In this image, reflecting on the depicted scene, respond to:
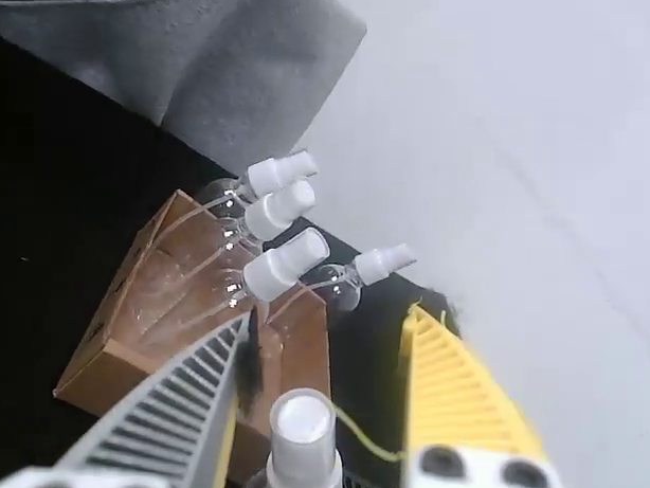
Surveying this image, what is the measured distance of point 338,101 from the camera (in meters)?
0.765

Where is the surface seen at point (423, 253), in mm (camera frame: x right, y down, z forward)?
(160, 15, 784)

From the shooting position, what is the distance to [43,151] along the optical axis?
340 millimetres

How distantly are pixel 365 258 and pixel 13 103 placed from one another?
283 mm

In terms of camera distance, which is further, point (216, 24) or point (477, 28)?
point (477, 28)

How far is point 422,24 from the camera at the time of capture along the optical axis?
0.698 m

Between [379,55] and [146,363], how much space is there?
626 mm

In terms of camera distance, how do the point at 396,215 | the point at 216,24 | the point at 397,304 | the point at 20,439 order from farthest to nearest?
the point at 396,215 > the point at 397,304 > the point at 216,24 > the point at 20,439

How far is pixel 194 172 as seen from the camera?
0.475 m

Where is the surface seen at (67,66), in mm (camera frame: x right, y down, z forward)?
(-222, -153, 409)

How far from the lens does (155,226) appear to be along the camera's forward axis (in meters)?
0.313

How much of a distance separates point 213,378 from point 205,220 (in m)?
0.237

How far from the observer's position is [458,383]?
0.099 metres

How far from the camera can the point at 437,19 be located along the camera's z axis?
2.268ft

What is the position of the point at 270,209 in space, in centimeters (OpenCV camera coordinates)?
(-3.0, -1.9, 26.6)

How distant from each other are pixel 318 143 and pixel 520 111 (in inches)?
12.13

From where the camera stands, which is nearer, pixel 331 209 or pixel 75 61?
pixel 75 61

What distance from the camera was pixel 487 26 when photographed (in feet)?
2.244

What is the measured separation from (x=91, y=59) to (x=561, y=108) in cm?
60.2

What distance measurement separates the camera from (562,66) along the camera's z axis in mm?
678

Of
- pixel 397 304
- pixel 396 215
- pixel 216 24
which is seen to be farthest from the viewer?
pixel 396 215

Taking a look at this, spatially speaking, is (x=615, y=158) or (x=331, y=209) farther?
(x=331, y=209)

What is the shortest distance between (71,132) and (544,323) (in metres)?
0.674
